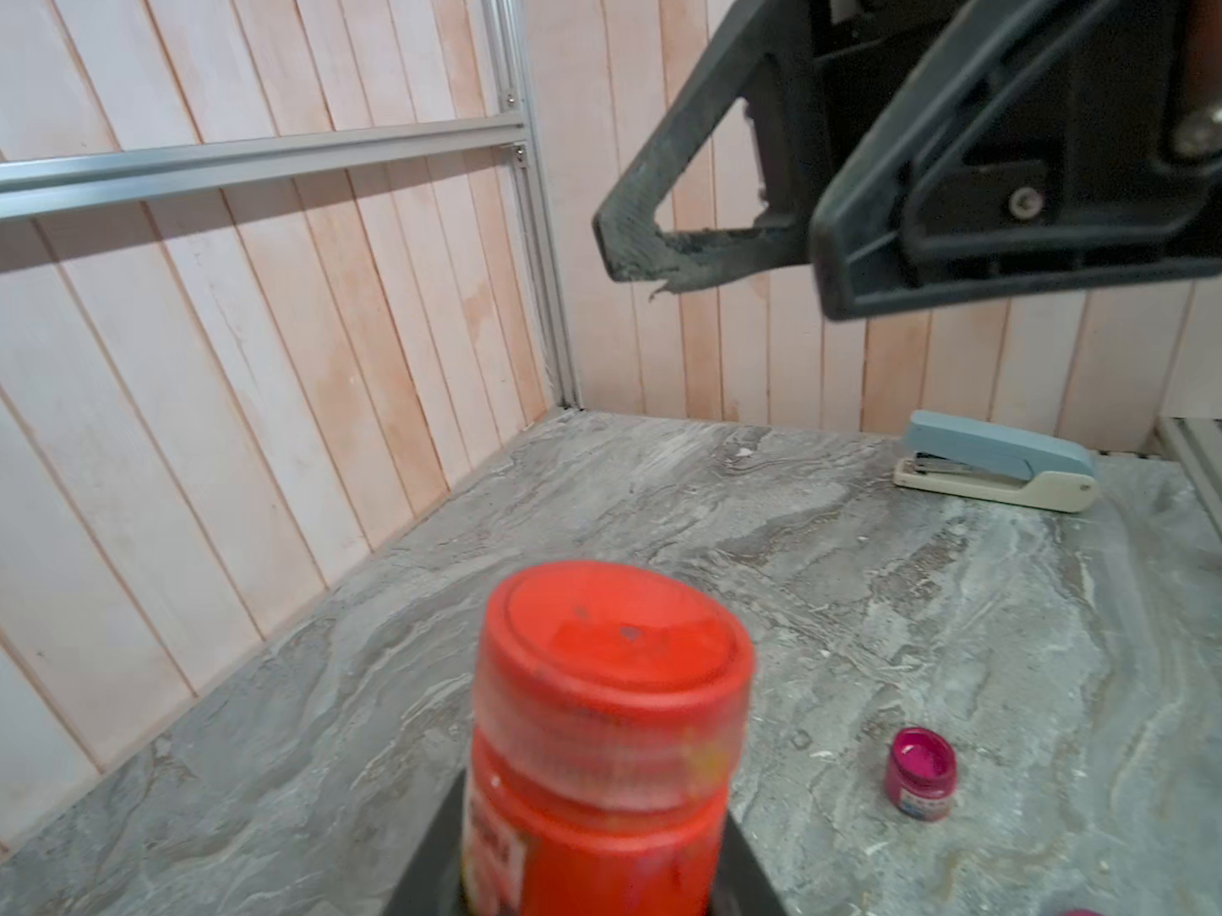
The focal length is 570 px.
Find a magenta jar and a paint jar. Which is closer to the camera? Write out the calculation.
Magenta jar: pixel (923, 772), depth ~ 30.4 cm
Paint jar: pixel (613, 667), depth ~ 5.8 cm
Comparison: 5.8 < 30.4
Closer: paint jar
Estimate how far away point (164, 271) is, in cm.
44.6
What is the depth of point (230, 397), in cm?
49.3
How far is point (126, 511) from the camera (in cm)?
43.8
